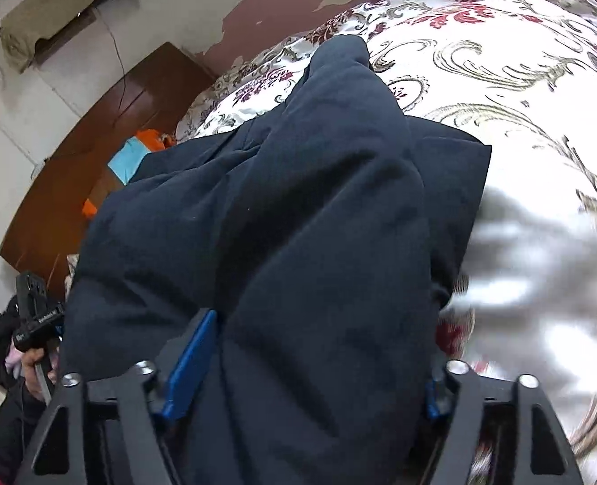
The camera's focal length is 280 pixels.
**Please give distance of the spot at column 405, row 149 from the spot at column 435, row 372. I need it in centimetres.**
8.3 cm.

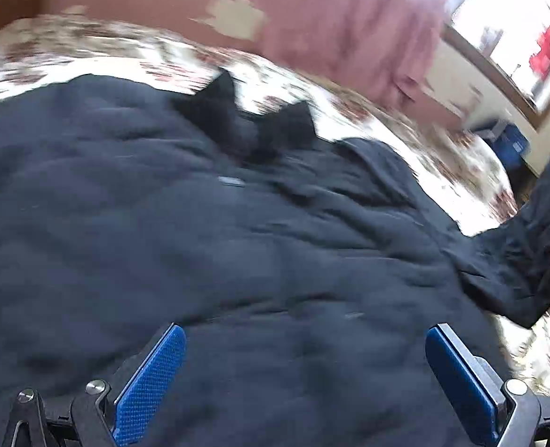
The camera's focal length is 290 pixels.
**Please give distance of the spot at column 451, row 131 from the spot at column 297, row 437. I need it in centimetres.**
132.8 cm.

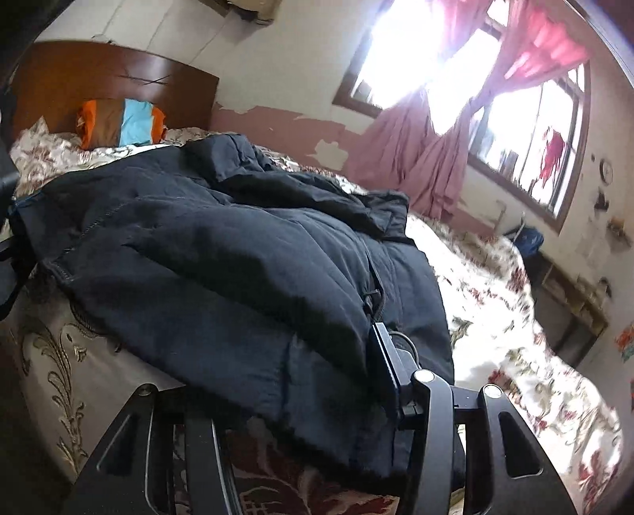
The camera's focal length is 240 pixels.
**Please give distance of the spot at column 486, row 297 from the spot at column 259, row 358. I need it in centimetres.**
60.5 cm.

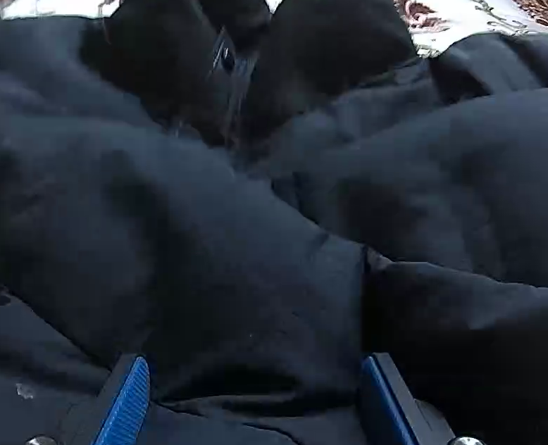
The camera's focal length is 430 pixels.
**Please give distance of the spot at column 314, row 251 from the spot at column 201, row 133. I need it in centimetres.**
14.2 cm.

